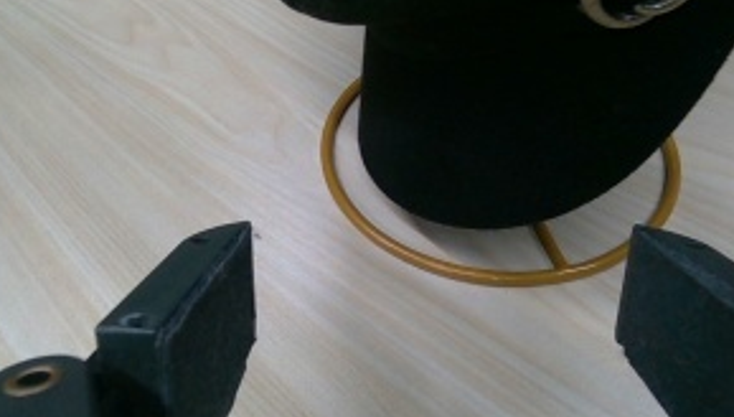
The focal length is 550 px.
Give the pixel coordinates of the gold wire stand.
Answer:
(504,260)

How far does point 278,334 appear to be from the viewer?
19.6cm

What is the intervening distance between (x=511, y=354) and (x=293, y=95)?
0.565ft

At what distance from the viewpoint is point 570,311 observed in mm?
197

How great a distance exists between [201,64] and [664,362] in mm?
284

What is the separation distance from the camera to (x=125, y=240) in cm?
22.9

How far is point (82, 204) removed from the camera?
0.797 feet

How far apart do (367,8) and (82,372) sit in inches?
3.96

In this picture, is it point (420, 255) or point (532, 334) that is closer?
point (532, 334)

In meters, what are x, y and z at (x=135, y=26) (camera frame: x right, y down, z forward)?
(-0.141, -0.111, 0.341)

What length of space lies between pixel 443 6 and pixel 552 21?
26 millimetres

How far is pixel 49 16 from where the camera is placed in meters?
0.354

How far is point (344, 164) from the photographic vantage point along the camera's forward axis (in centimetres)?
25.2

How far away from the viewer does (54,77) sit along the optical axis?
0.308 metres

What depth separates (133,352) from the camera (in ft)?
0.215

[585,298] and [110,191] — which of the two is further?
[110,191]

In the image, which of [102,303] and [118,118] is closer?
[102,303]

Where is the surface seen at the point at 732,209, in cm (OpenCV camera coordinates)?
(15.3, 0.0, 22.5)
